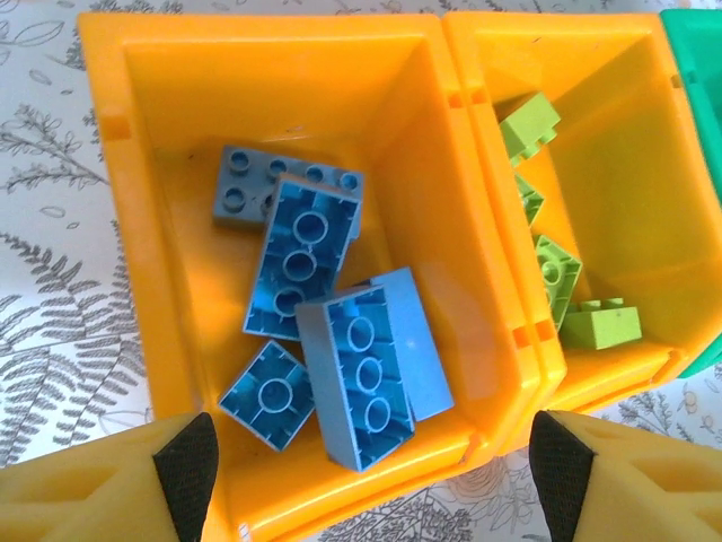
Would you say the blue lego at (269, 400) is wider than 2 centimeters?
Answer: yes
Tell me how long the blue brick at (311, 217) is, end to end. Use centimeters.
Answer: about 6.3 centimeters
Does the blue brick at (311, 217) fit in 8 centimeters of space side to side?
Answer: yes
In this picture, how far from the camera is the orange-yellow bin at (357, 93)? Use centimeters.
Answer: about 18.7 centimeters
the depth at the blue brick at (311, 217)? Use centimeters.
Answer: about 17.1 centimeters
